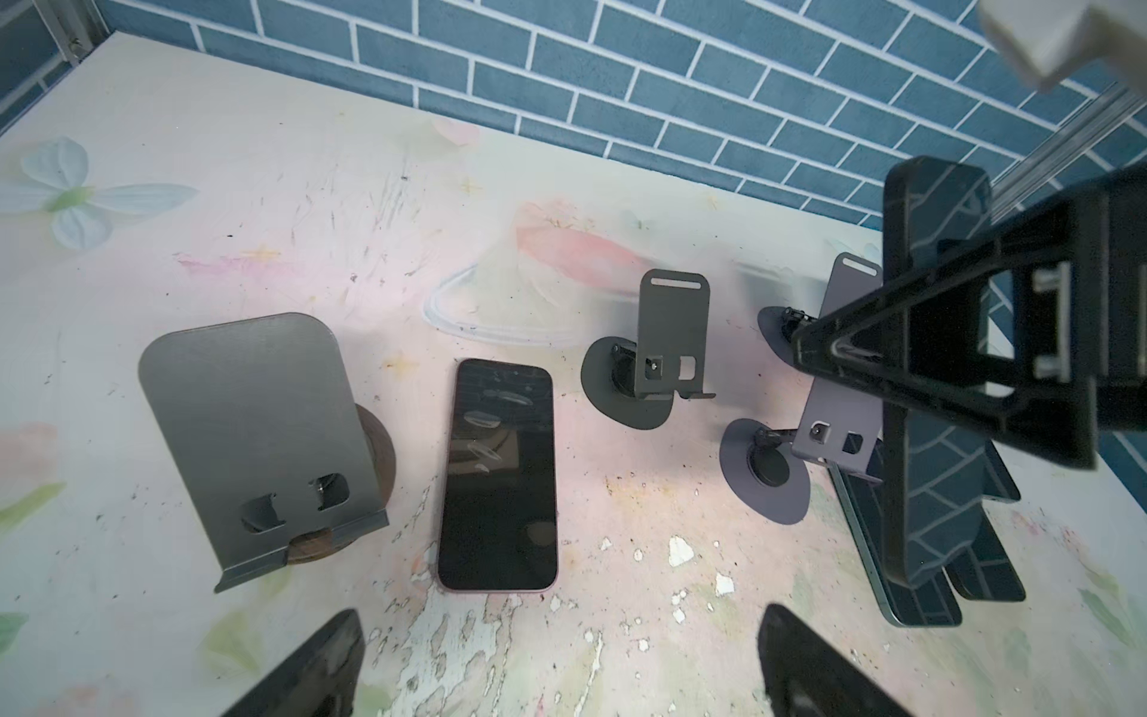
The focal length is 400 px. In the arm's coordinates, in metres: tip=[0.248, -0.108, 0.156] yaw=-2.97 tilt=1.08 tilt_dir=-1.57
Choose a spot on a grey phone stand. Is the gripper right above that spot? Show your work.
Grey phone stand: pixel (623, 379)
Where the gripper would land: (469, 658)
Gap right in the image ≈ 0.106 m
Gap up in the image ≈ 0.185 m
Image right, in the arm's axes = (cos(yaw), sin(yaw)) = (cos(-2.97), sin(-2.97)) = (-0.985, -0.171)
Image up, in the arm's axes = (-sin(yaw), cos(yaw)) = (0.171, -0.985)
Move = gap right * image right + gap up * image up = 0.106 * (-0.985, -0.171) + 0.185 * (0.171, -0.985) = (-0.073, -0.200) m
Target = tip + move = (0.248, -0.108) + (-0.073, -0.200) = (0.175, -0.308) m
Distance to move = sqrt((-0.073)^2 + (-0.200)^2) = 0.213 m
Lined up (within 0.02 m)? 0.213 >= 0.02, so no
